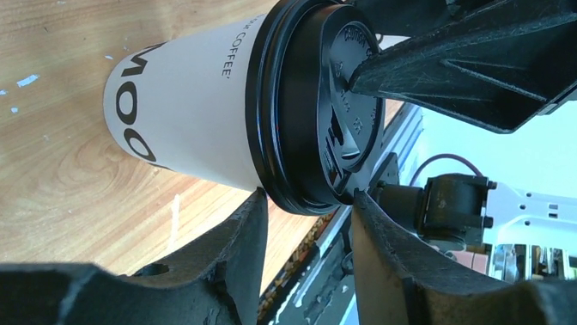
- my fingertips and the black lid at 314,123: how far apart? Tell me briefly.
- Distance from the claw tips to the black lid at 314,123 is estimated at 1.7 inches.
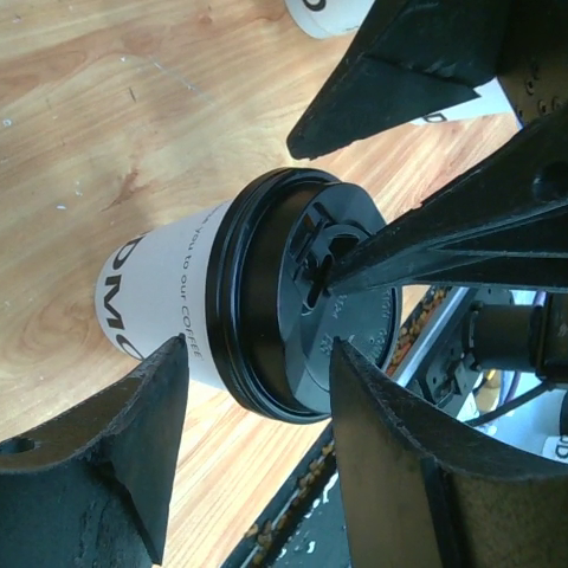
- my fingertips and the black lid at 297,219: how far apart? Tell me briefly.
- Distance from the claw tips to the black lid at 297,219 is estimated at 1.6 inches.
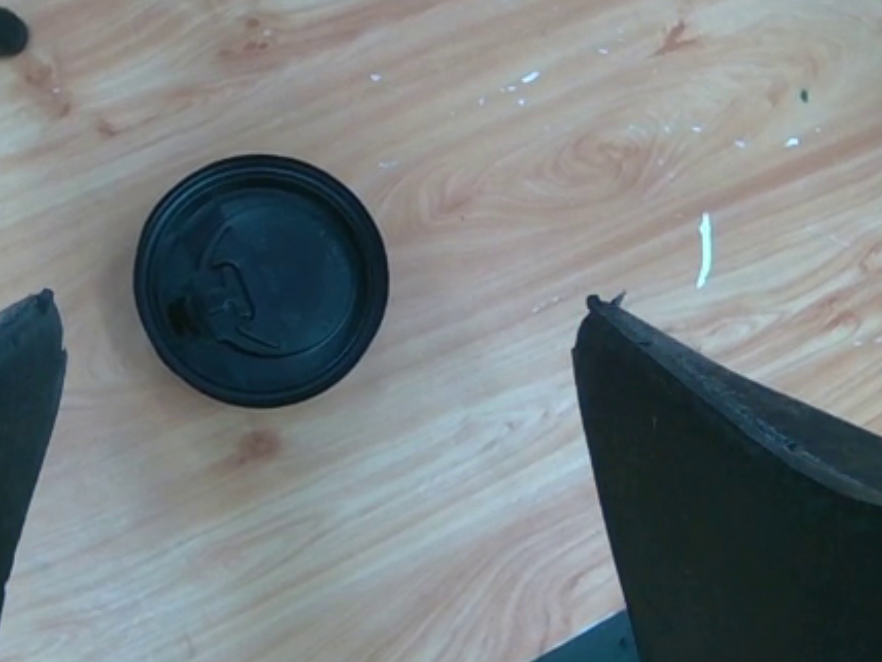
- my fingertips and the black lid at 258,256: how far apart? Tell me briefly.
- Distance from the claw tips to the black lid at 258,256 is estimated at 7.5 inches.
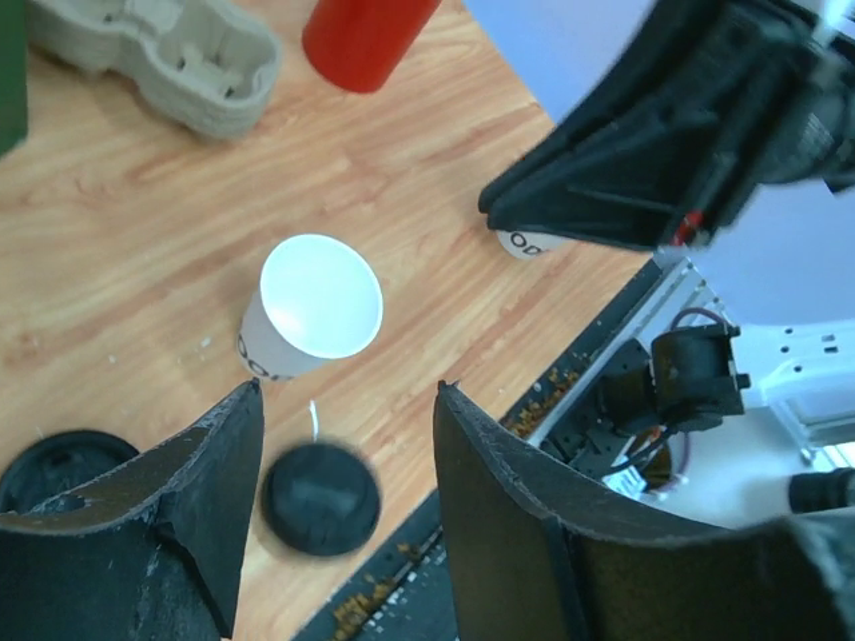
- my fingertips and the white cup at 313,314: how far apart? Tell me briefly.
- Distance from the claw tips to the white cup at 313,314 is estimated at 9.1 inches.
